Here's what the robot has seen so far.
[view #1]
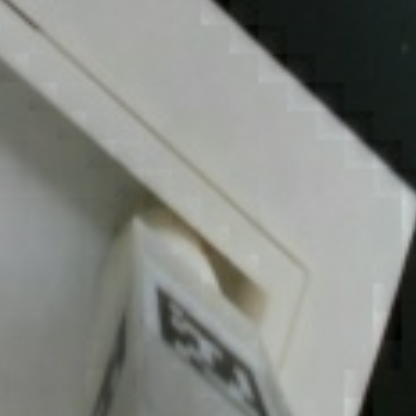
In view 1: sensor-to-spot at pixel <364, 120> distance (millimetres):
163
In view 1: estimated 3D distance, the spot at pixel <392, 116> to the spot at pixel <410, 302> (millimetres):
32
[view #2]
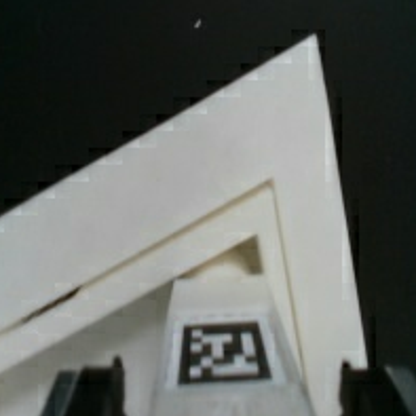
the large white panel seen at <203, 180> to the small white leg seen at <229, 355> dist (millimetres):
44
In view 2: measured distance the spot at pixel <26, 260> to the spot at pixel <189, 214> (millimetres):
55
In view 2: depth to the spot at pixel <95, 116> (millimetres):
135
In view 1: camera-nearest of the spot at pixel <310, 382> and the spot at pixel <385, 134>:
spot at pixel <310, 382>
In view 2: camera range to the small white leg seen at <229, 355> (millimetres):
70
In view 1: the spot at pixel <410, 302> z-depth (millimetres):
170
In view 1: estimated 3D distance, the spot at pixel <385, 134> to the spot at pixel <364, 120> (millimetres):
7
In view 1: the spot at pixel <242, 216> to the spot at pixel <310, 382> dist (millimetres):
28
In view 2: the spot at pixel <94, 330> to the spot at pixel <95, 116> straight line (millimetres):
49
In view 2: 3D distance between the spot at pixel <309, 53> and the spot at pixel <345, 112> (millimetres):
37
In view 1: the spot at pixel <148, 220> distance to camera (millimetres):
134
